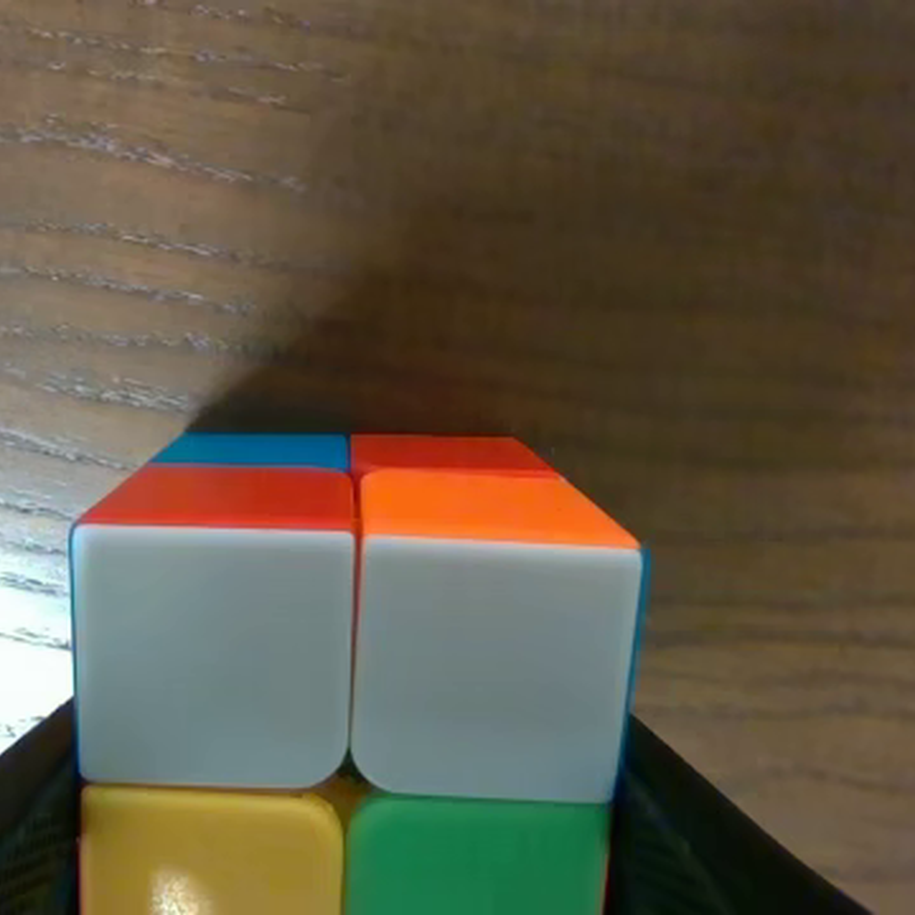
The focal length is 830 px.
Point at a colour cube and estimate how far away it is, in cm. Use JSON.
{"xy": [359, 598], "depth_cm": 7.2}
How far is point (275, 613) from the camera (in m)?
0.072
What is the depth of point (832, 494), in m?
0.122
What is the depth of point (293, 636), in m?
0.072
